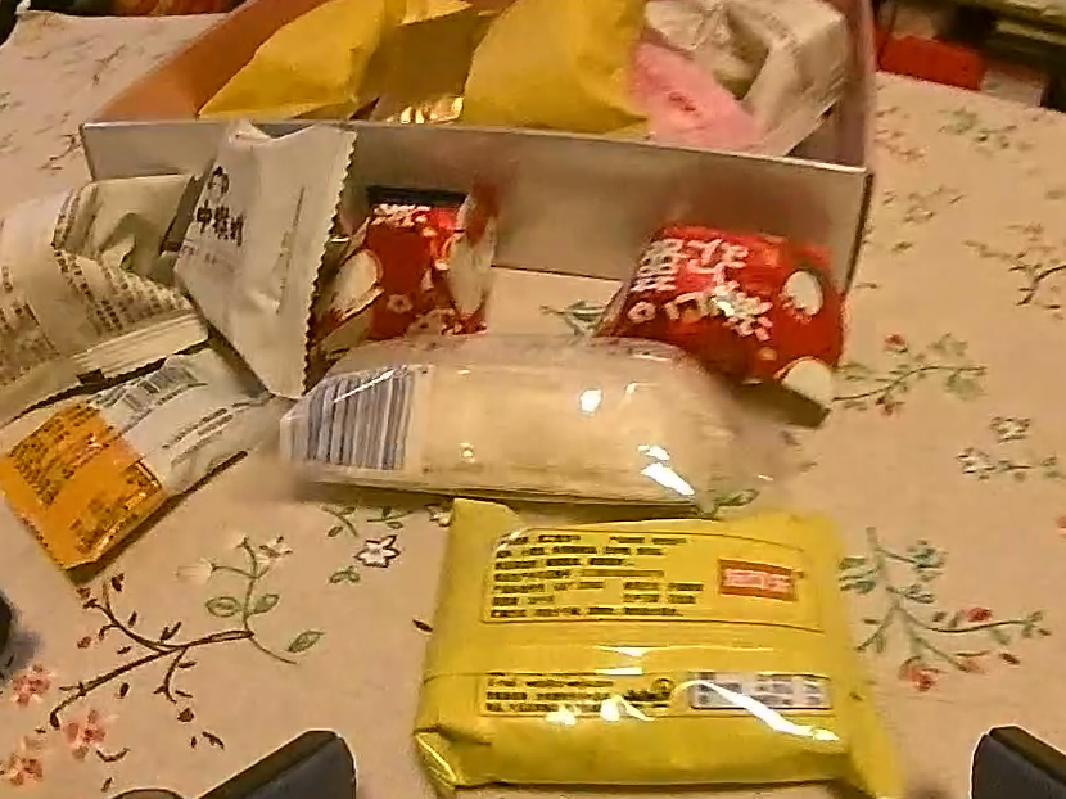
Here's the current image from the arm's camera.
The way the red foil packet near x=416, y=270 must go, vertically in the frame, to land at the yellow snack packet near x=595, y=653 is down.
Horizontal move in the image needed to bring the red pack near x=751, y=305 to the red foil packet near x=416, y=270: left.
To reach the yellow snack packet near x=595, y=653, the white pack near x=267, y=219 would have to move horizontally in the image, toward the right.
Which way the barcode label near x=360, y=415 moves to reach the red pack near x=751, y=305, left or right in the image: right.
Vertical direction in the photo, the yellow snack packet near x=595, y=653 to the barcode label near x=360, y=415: up.
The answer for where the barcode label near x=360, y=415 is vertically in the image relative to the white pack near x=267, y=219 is down.
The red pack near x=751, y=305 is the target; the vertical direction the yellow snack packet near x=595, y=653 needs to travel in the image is up.
